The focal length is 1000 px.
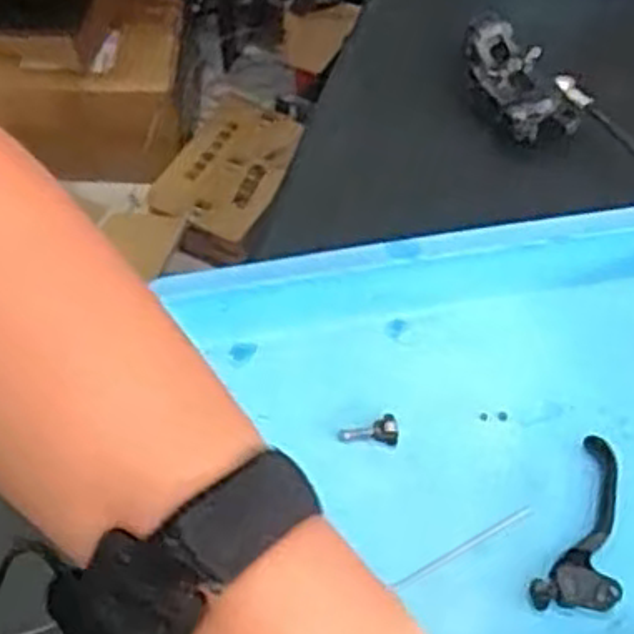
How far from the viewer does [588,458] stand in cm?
46.9

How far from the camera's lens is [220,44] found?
159.9 cm

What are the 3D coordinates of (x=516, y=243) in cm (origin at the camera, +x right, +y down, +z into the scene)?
(9.9, -3.6, 49.0)

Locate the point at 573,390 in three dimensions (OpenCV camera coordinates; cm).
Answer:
(12.7, 3.6, 48.6)

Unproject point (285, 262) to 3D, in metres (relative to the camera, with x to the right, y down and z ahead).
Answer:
(-0.015, -0.026, 0.479)

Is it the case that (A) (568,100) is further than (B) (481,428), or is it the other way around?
(A) (568,100)

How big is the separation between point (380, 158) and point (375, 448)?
0.313m

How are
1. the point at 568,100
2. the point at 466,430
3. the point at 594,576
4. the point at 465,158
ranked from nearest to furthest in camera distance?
the point at 594,576
the point at 466,430
the point at 568,100
the point at 465,158

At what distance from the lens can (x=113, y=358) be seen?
0.277 m

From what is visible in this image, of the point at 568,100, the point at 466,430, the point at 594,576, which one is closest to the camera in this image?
the point at 594,576

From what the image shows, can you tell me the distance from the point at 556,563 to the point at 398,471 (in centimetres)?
8.4

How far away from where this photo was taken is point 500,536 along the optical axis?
1.475ft

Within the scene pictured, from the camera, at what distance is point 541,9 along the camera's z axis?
67.2 cm

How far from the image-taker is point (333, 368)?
489 mm

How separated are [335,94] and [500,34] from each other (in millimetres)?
186

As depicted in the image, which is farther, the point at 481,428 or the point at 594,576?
the point at 481,428

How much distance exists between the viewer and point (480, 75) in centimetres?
55.7

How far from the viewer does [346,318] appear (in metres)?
0.495

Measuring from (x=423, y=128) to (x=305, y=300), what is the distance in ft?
0.901

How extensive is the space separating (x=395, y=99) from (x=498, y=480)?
0.346 meters

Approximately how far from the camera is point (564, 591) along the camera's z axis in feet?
1.420

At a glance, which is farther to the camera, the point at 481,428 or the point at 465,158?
the point at 465,158
